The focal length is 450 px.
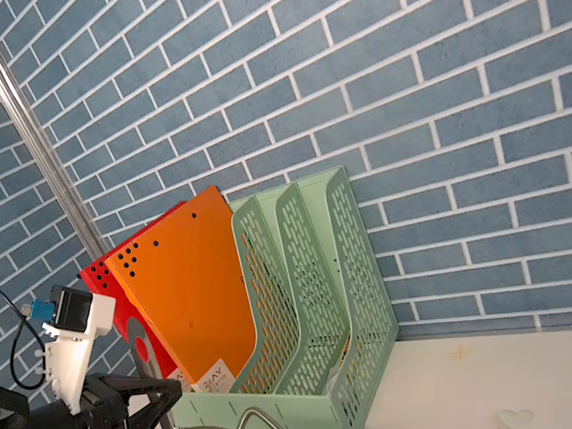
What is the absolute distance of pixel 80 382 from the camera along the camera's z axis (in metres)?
0.32

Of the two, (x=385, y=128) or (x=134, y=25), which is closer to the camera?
(x=385, y=128)

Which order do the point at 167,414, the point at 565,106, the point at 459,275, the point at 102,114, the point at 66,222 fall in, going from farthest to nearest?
the point at 66,222, the point at 102,114, the point at 459,275, the point at 565,106, the point at 167,414

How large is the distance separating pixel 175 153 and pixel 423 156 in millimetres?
410

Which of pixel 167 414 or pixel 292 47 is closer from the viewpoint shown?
pixel 167 414

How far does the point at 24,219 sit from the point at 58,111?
21.8cm

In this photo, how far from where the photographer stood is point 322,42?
65.0cm

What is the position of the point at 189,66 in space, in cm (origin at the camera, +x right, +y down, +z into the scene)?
(-16.0, -21.4, 73.1)

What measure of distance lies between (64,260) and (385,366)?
68.2cm

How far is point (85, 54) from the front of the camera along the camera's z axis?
31.47 inches

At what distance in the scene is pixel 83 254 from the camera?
3.154 feet

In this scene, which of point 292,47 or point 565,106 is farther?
point 292,47

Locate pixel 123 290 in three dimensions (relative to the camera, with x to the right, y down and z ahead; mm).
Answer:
(-266, 114, 686)

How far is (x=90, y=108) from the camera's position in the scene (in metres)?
0.84

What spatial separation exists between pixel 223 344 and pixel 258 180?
261 mm

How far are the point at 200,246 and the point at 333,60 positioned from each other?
315mm

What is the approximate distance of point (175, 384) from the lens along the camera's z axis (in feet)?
1.27

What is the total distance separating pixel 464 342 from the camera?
2.286 feet

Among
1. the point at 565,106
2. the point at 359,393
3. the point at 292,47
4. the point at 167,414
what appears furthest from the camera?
the point at 292,47

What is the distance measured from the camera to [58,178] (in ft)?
3.07

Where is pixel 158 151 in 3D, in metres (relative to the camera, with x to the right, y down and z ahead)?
(-0.240, -0.106, 0.823)

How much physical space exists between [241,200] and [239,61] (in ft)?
0.68

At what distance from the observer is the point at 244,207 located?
716mm
